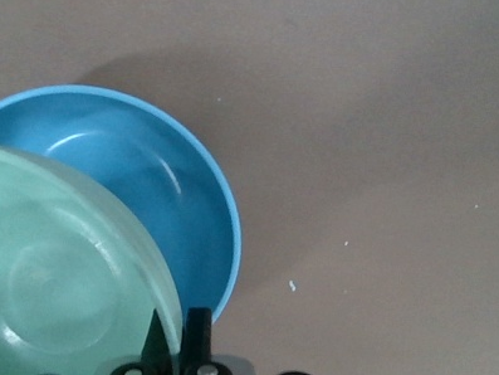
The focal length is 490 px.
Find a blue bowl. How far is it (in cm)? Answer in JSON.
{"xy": [103, 132], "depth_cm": 23.2}
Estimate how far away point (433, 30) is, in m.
0.230
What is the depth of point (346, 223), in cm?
25.6
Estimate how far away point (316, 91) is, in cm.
23.8
